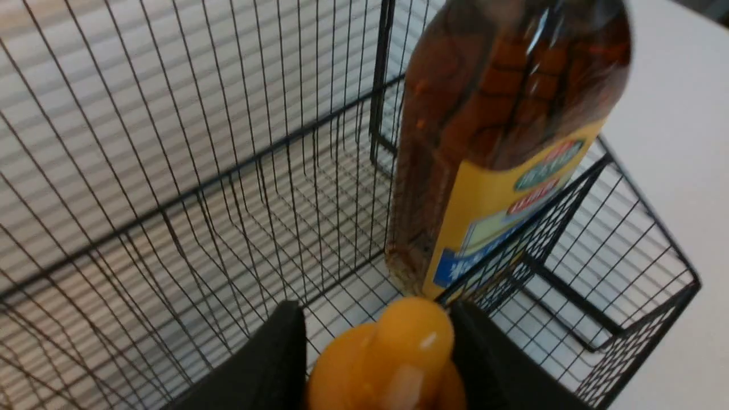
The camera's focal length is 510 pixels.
range offset point (696, 124) behind point (135, 337) = 17.3 cm.
depth reading for point (617, 53) = 17.2 cm.
point (672, 108) distance from lens = 53.0 cm.
point (556, 74) range from camera = 16.6 cm.
sensor-to-point (548, 267) distance = 40.0 cm.
